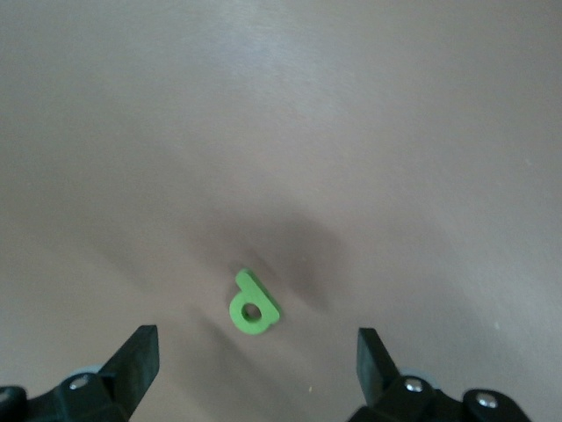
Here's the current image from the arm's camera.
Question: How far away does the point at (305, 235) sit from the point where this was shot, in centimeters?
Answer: around 17.8 centimeters

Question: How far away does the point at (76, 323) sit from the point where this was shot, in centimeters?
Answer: around 20.4 centimeters

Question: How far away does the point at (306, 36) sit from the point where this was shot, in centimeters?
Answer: around 16.6 centimeters

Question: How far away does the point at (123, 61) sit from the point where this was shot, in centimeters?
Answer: around 18.0 centimeters

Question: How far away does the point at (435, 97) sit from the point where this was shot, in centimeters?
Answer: around 16.2 centimeters

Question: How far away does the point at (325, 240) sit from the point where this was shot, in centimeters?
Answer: around 17.7 centimeters

